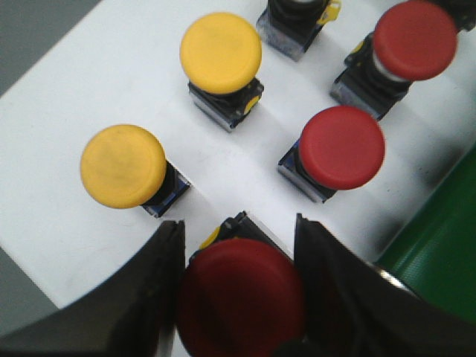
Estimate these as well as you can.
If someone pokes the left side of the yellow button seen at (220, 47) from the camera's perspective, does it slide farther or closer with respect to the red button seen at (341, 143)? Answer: closer
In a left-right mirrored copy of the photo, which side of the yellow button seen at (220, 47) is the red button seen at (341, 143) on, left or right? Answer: left
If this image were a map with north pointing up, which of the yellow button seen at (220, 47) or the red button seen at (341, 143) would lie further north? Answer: the yellow button
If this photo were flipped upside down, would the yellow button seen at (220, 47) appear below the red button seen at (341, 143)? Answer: yes
